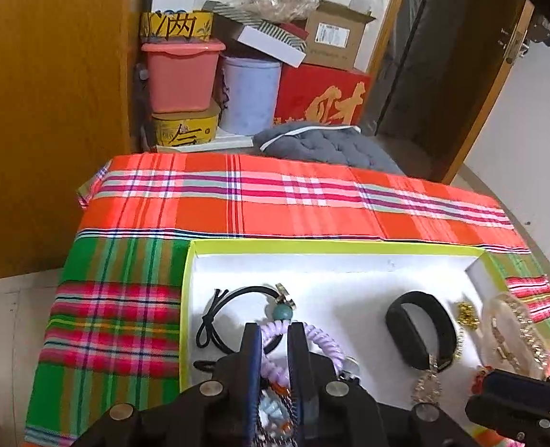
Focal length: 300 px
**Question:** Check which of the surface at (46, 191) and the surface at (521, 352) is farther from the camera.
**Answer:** The surface at (46, 191) is farther.

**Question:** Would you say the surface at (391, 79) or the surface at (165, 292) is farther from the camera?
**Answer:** Probably the surface at (391, 79).

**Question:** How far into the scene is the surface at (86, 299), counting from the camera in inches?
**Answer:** 6.6 inches, roughly.

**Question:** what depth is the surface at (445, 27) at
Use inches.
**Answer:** Roughly 50.7 inches from the viewpoint.

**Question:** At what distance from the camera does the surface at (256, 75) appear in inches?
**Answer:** 31.6 inches.

